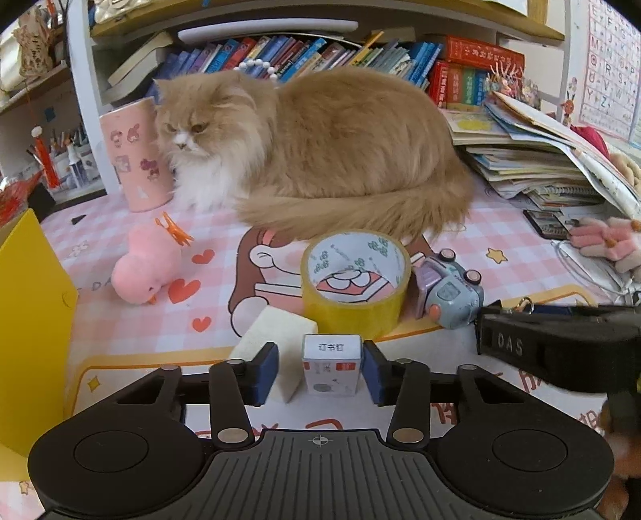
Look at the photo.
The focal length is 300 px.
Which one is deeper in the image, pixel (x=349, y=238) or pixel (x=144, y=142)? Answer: pixel (x=144, y=142)
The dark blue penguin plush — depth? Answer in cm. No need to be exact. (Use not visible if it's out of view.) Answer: not visible
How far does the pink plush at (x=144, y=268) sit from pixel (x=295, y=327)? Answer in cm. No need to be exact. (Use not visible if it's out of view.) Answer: 15
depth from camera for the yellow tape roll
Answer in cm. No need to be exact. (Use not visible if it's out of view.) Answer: 26
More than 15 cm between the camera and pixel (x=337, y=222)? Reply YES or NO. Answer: YES
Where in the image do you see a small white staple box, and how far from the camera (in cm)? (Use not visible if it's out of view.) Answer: (x=331, y=370), 14 cm
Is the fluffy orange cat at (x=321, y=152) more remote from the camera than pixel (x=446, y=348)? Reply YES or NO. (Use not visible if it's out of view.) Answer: YES
